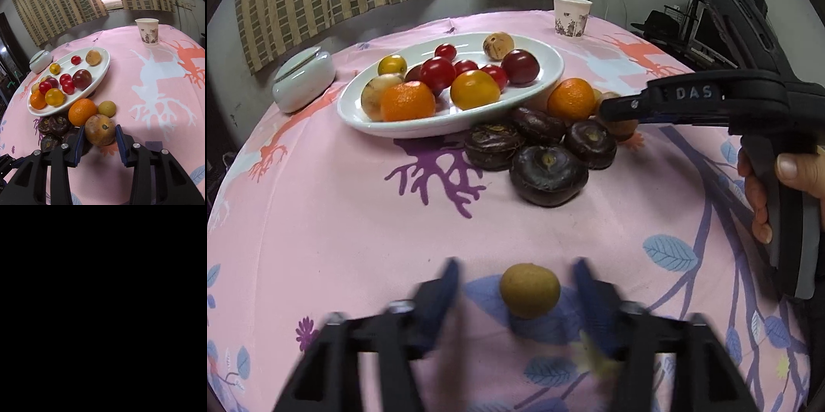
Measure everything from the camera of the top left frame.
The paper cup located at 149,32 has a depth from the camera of 7.8 in.
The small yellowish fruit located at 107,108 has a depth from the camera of 5.5 in.
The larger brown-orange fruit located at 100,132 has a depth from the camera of 4.4 in.
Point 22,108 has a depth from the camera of 10.6 in.
